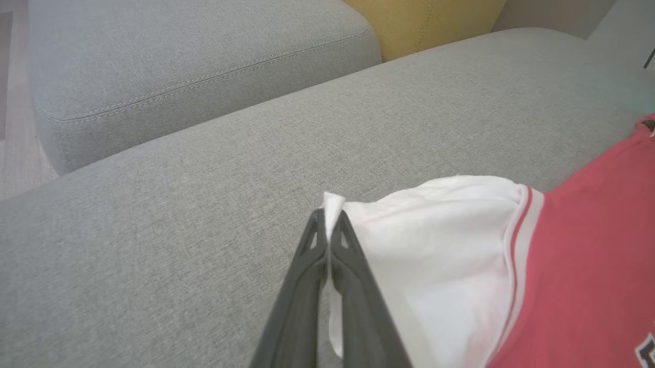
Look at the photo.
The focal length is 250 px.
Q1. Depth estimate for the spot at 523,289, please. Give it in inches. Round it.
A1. 5 inches

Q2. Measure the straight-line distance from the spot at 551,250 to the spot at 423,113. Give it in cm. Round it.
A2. 14 centimetres

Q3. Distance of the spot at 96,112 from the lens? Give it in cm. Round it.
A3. 28 centimetres

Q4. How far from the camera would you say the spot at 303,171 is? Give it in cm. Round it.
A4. 18 centimetres

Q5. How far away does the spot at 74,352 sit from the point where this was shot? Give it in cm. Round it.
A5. 11 centimetres

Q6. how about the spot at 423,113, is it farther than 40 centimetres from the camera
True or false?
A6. false

